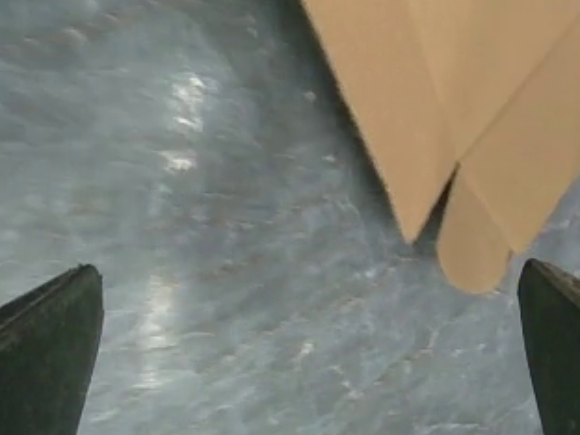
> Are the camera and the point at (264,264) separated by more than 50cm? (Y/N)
N
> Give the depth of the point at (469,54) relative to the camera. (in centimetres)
29.2cm
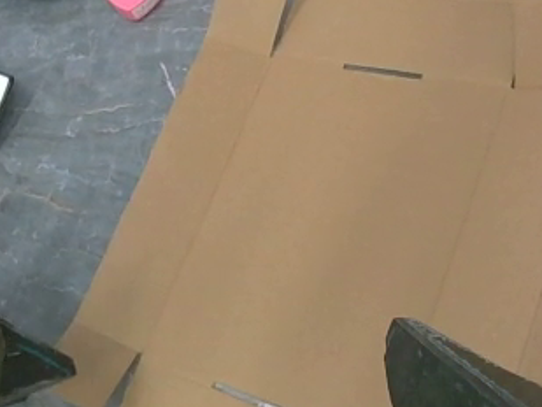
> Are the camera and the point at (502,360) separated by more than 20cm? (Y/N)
Y
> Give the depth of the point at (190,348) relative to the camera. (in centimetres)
47.2cm
